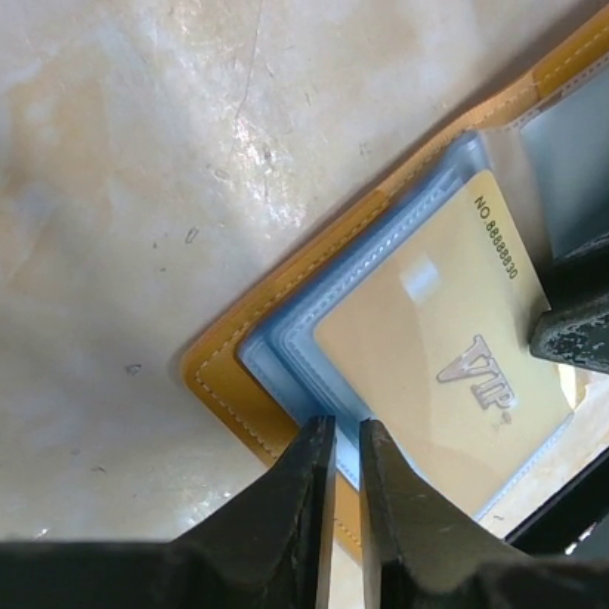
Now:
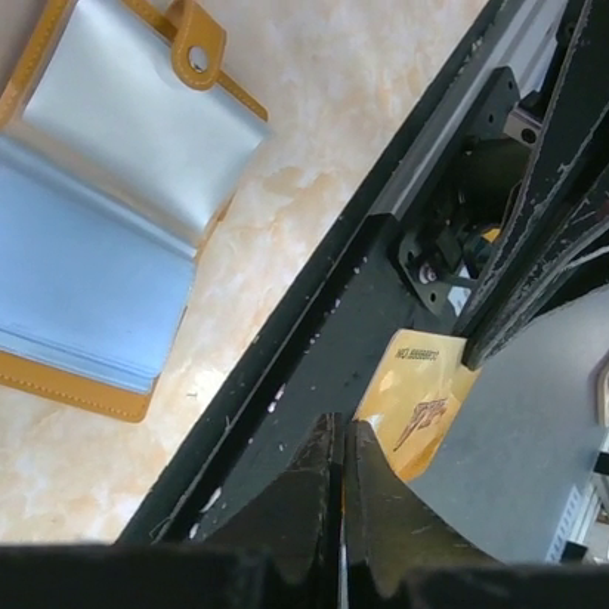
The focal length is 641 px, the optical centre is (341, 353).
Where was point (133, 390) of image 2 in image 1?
hidden
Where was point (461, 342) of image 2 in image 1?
moved
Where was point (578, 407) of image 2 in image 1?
out of view
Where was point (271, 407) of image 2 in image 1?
[568, 549]
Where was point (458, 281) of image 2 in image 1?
out of view
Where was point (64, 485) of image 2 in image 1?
hidden
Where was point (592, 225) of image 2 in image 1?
moved
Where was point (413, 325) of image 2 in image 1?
out of view
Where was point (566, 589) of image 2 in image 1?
on the gripper
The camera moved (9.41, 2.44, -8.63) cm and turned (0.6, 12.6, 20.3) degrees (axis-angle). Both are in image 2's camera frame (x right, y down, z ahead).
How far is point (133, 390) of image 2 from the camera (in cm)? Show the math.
In image 1: hidden, so can't triangulate
Depth: about 27.5 cm
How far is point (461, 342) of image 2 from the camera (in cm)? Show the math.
In image 1: it moved, so can't triangulate
Depth: about 18.2 cm
